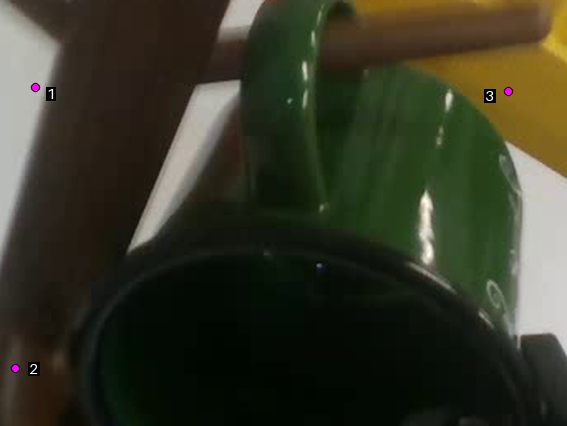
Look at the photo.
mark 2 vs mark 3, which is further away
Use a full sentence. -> Of mark 2 and mark 3, the more distant from the viewpoint is mark 3.
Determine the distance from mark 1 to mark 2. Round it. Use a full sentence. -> Going straight from mark 1 to mark 2 covers 15 in.
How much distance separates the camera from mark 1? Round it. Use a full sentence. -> As far as I can tell, mark 1 is 22 in from the camera.
